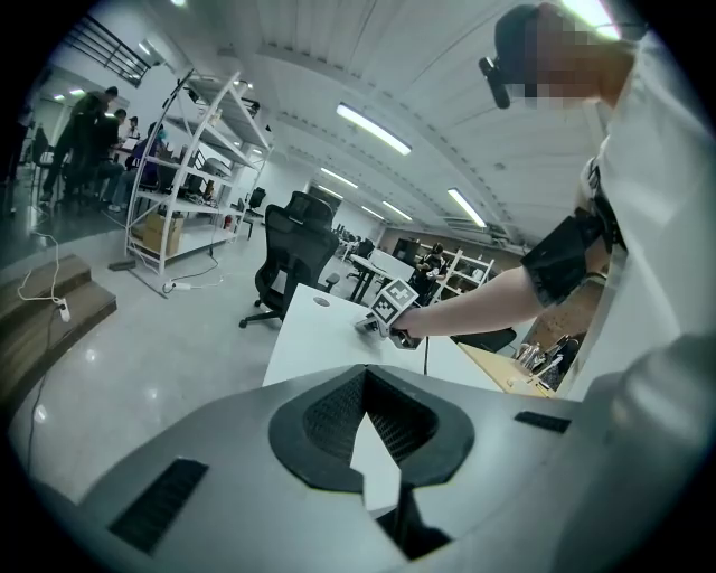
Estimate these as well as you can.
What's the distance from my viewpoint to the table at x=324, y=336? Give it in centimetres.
It's about 38.6 centimetres away.

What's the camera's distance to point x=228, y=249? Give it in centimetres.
Point x=228, y=249 sits about 241.7 centimetres away.

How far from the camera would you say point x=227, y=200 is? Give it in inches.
The camera is 98.4 inches from point x=227, y=200.

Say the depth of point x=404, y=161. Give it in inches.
Point x=404, y=161 sits about 117.7 inches away.

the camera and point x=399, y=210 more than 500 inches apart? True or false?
False.

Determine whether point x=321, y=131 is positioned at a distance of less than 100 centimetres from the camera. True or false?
False.

